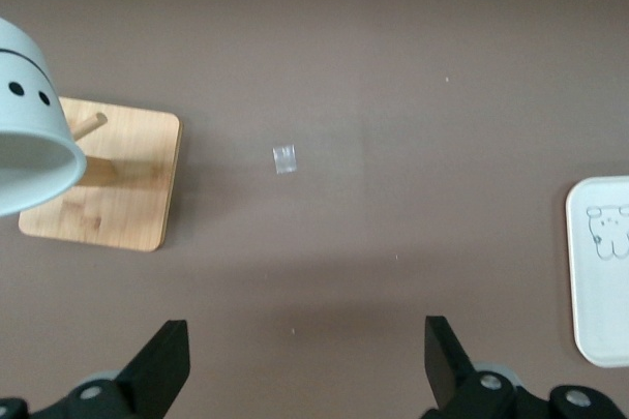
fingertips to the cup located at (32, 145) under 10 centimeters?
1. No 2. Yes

1

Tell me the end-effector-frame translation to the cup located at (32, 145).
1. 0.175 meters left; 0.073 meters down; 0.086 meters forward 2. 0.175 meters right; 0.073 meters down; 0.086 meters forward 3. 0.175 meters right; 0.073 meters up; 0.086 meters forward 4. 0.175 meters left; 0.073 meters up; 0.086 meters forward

4

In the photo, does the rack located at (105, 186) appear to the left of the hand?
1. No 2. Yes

2

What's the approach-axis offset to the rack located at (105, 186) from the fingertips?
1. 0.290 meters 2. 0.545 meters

1

